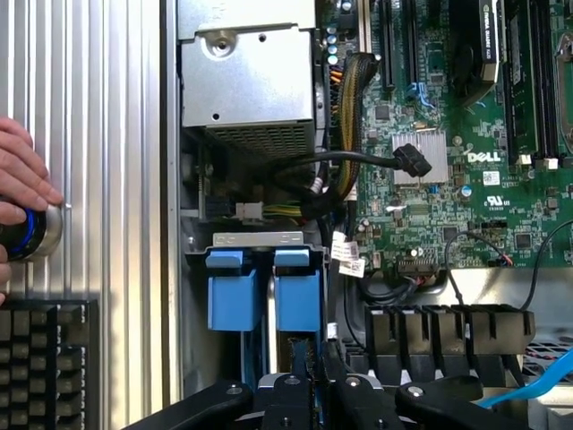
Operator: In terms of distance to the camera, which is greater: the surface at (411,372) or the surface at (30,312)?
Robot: the surface at (30,312)
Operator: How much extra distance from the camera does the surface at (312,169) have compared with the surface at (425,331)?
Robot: 7.7 centimetres
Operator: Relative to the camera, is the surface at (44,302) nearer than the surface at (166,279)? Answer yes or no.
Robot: no
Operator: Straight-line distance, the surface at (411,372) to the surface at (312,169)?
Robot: 16.9 centimetres
